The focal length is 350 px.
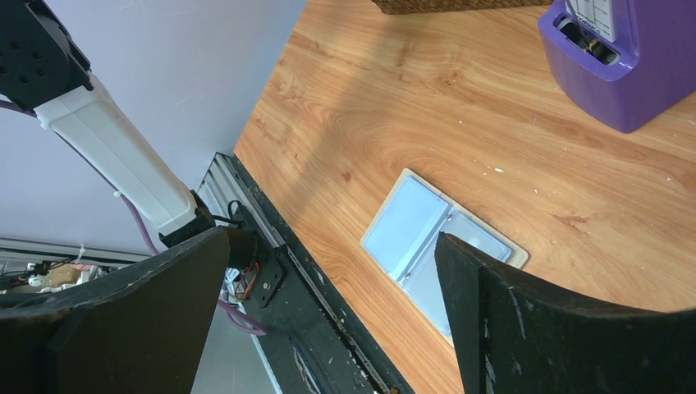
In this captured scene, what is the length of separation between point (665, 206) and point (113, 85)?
0.764 m

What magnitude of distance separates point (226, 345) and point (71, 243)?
1.388 feet

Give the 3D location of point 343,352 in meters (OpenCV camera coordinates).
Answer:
(-0.001, 0.177, 0.395)

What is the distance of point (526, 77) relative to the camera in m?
0.323

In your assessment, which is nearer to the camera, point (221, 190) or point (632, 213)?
point (632, 213)

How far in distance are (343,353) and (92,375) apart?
358 mm

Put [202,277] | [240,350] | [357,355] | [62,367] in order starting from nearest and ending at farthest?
[62,367] < [202,277] < [357,355] < [240,350]

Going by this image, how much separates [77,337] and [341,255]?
0.375 m

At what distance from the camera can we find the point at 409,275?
1.148ft

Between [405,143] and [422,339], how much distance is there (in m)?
0.211

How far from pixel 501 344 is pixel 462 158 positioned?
0.937 ft

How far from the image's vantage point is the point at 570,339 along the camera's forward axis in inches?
2.32

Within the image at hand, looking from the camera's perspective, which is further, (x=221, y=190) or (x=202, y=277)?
(x=221, y=190)

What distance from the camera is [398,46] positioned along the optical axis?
45.7cm

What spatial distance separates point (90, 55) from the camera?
1.916 feet

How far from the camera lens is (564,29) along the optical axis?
9.76 inches

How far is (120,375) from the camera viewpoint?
7.9 centimetres

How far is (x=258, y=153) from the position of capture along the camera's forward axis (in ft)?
2.138

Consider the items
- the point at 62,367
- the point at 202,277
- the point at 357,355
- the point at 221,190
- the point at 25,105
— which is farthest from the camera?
the point at 221,190

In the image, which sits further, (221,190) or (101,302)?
(221,190)

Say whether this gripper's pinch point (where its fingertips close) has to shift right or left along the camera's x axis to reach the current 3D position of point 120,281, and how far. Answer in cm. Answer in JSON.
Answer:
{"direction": "left", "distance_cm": 5.0}

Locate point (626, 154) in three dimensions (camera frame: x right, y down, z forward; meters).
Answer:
(0.206, -0.029, 0.255)

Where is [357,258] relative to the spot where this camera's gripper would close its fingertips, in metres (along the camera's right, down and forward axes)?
(0.021, 0.056, 0.266)

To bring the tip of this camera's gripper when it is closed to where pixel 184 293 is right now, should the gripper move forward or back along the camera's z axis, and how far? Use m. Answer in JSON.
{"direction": "back", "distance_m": 0.041}

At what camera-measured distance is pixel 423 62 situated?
1.373ft

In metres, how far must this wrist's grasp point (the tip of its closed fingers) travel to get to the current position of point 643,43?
0.207

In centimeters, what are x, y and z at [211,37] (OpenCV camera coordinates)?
(-25.1, -29.8, 66.1)
